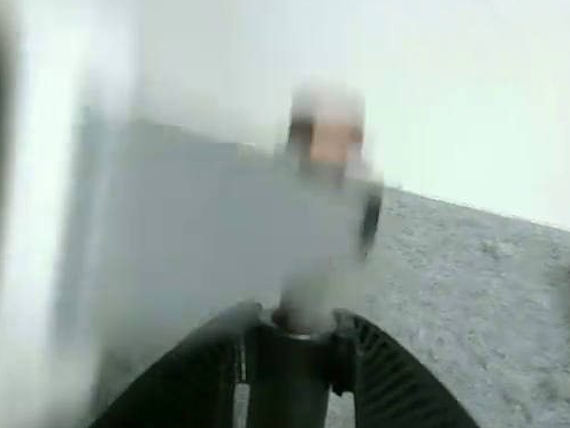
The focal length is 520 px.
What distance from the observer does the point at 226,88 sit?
0.568 metres

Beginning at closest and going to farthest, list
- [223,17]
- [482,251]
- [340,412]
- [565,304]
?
[340,412] < [565,304] < [482,251] < [223,17]

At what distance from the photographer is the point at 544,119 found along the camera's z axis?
404 mm

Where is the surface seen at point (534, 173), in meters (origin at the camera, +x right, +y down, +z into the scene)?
(0.209, -0.034, 0.421)

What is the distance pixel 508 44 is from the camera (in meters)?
0.402

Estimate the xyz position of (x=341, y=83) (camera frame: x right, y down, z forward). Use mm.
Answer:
(54, -124, 492)

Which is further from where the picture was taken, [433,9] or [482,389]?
[433,9]

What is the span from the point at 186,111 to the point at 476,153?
0.332 meters

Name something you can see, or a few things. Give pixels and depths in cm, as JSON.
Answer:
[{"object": "dark cylindrical sleeve", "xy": [285, 406], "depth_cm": 11.7}]

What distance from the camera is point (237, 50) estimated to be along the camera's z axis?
546 mm

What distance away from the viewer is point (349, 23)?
0.469 metres

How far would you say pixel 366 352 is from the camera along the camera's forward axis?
10.7 centimetres

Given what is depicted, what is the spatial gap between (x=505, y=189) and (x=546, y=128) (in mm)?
61

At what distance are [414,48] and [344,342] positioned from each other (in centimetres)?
38.5

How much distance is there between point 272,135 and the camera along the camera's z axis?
55.5 centimetres

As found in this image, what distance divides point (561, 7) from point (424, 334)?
0.269 m

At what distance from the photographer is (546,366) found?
26.8 centimetres

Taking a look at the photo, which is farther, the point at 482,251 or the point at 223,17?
the point at 223,17
